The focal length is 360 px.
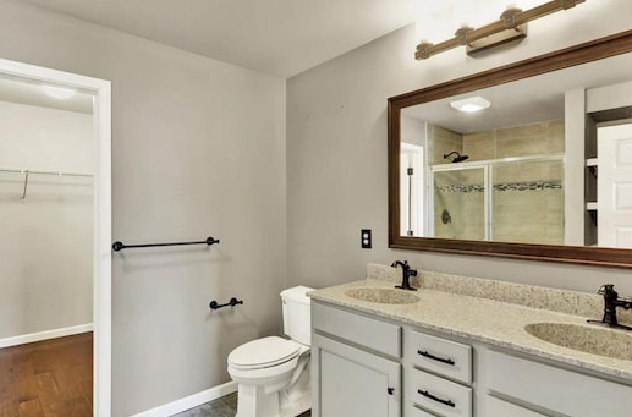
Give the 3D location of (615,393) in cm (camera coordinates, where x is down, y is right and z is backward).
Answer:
(53, 85, -108)

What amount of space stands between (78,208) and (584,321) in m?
4.36

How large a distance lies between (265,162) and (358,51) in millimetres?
1072

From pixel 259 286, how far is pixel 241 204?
2.21 ft

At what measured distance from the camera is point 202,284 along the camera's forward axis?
99.9 inches

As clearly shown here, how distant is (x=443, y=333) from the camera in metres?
1.47

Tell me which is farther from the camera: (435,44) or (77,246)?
(77,246)

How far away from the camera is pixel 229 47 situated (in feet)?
7.93

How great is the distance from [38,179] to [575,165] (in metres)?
4.43

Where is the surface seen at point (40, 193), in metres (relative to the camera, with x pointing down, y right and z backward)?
(-0.15, -2.85, -3.60)

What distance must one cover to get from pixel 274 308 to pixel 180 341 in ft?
2.67

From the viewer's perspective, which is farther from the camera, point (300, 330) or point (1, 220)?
point (1, 220)

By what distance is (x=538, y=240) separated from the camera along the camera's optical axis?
5.70 feet

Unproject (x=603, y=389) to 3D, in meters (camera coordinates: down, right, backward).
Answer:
(0.53, 0.83, -1.10)

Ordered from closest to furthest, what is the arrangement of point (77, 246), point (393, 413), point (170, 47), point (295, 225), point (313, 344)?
point (393, 413) → point (313, 344) → point (170, 47) → point (295, 225) → point (77, 246)

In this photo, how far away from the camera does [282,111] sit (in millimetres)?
3034

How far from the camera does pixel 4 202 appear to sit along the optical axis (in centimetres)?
338

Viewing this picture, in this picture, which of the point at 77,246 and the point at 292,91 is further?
the point at 77,246

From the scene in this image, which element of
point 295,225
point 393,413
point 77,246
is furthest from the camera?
point 77,246

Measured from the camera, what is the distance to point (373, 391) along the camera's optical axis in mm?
1700

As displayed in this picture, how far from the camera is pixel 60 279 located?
12.1 feet

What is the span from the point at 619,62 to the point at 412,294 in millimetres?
1345

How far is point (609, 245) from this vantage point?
1.55 m
